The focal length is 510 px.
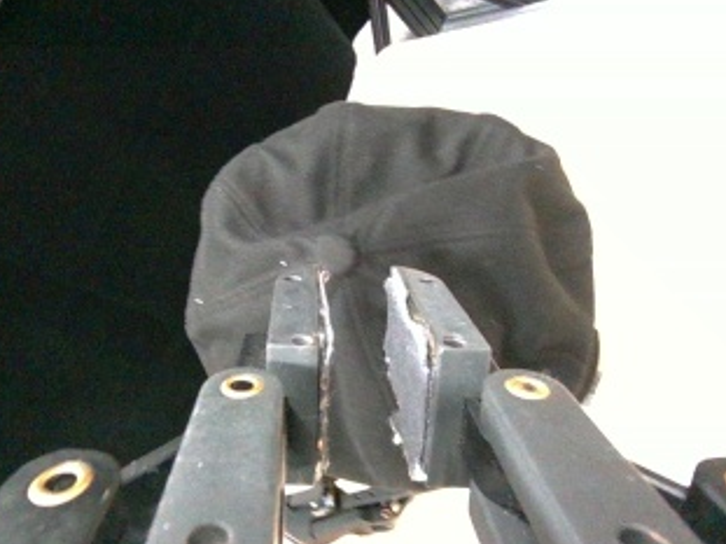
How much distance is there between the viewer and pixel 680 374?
34.4 cm

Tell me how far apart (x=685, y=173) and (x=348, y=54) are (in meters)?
1.223

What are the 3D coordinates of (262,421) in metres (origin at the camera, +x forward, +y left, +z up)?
(0.065, 0.013, -0.020)

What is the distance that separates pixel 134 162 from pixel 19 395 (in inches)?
23.25

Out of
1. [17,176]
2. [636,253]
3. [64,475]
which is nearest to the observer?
[64,475]

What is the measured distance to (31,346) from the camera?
1056 millimetres

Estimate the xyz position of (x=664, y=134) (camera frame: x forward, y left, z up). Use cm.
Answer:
(41.0, -22.7, 10.5)

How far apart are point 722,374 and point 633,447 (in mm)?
68

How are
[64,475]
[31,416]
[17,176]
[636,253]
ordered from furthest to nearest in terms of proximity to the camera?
[31,416] > [17,176] > [636,253] > [64,475]

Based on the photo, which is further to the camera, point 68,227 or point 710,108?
point 68,227

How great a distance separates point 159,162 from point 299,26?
0.521 metres

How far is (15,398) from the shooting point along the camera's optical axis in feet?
3.481

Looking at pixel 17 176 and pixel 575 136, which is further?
pixel 17 176

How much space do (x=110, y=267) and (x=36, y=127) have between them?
0.338 metres

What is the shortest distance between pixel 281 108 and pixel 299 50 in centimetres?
16.1

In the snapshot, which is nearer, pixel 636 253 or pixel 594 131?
pixel 636 253

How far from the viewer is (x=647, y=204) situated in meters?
0.398

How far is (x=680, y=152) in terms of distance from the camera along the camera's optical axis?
0.398m

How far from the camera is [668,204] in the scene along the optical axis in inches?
15.32

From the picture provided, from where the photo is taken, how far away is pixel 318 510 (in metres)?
0.327

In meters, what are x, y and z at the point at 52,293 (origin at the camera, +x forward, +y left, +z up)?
(1.058, 0.690, -0.046)

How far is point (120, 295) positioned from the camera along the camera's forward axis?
1161 mm

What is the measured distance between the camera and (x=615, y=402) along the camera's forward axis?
0.358 m
